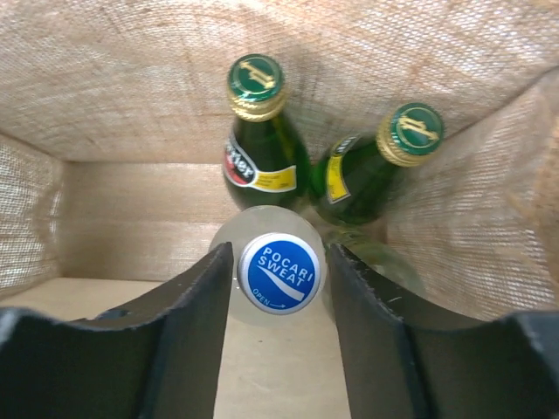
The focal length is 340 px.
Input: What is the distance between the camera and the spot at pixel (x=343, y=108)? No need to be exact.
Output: 0.21 metres
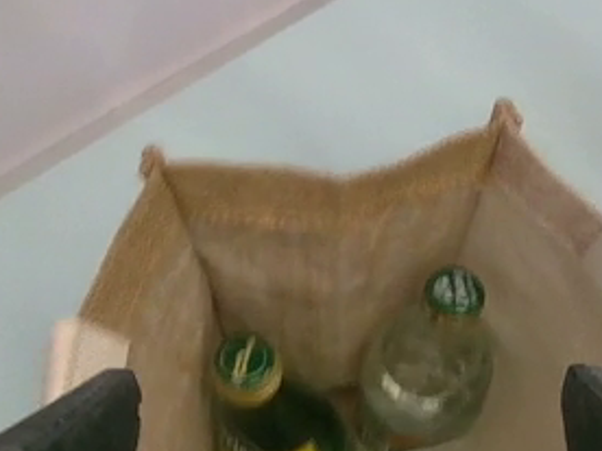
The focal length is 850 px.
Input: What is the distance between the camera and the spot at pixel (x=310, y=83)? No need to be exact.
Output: 0.67 metres
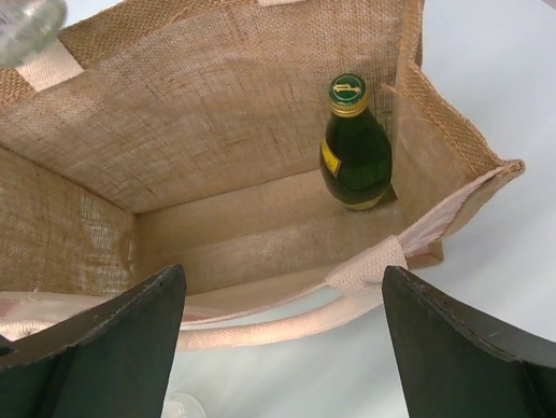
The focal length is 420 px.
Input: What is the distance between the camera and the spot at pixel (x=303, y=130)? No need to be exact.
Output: 0.41 metres
